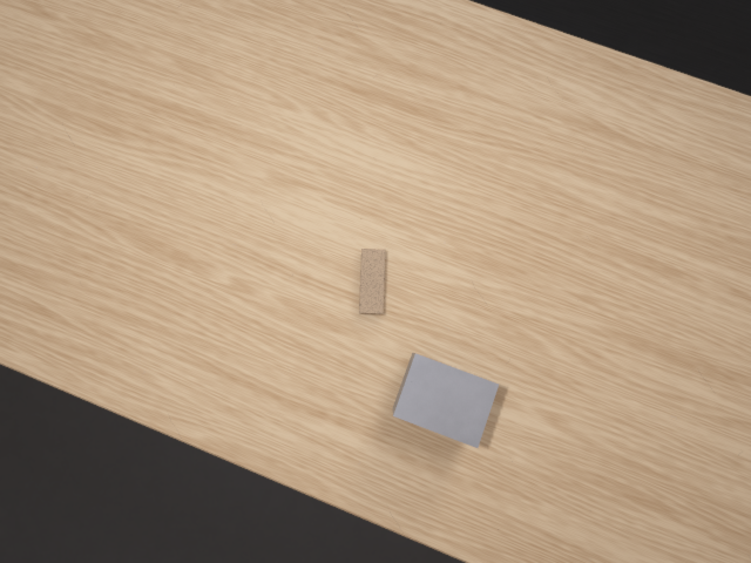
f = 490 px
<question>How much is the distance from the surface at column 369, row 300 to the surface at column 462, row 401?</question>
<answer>130 mm</answer>
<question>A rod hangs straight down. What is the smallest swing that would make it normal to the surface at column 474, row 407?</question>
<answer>0 degrees</answer>
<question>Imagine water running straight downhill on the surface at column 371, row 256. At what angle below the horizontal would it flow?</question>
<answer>1 degree</answer>
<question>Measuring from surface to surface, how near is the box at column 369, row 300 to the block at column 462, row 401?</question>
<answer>46 mm</answer>
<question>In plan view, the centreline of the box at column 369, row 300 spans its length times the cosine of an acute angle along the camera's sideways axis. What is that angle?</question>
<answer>88 degrees</answer>
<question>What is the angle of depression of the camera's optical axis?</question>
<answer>83 degrees</answer>
